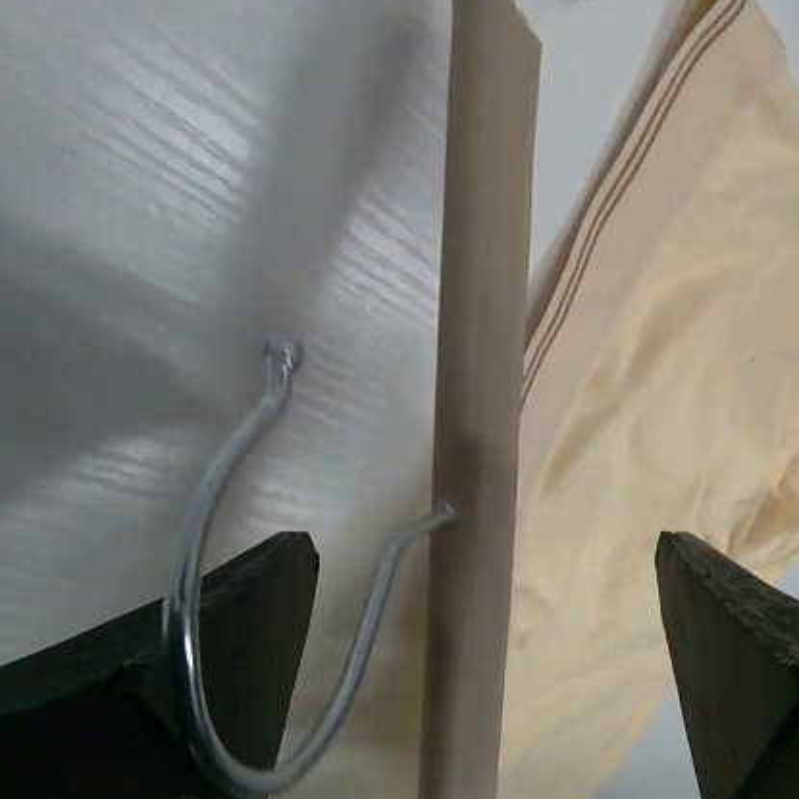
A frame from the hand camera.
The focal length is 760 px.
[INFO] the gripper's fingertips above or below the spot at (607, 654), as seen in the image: Above.
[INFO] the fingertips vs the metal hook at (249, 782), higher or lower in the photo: Higher.
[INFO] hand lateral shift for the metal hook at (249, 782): Left by 3.5 cm.
